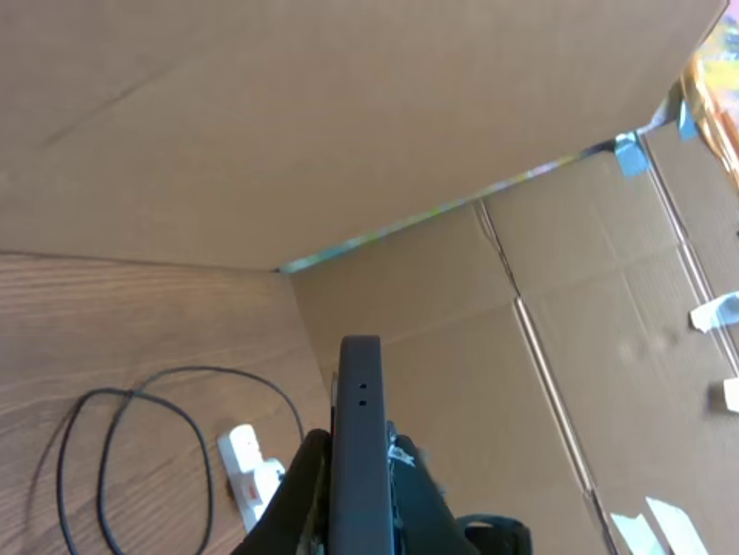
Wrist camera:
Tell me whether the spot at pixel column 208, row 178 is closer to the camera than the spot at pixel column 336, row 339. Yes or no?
yes
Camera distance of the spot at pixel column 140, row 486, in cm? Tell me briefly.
54.5 cm.
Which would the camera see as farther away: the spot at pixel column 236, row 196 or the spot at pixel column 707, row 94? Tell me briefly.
Probably the spot at pixel column 707, row 94.
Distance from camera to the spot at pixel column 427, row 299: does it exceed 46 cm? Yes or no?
yes
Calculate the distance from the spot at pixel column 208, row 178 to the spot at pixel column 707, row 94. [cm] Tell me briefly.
Around 88.7 cm, point to point.
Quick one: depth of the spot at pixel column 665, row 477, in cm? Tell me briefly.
89.4 cm or so.
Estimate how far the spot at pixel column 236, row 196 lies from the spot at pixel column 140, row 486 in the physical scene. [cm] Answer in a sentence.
It comes to 34.0 cm.
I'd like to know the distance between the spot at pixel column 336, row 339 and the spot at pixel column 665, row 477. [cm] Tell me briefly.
roughly 67.2 cm
